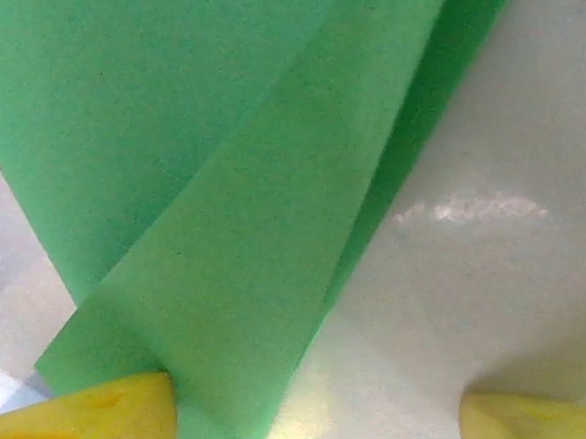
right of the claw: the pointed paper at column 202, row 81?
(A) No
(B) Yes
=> A
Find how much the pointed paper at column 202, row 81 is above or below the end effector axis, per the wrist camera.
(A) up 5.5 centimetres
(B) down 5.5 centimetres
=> A
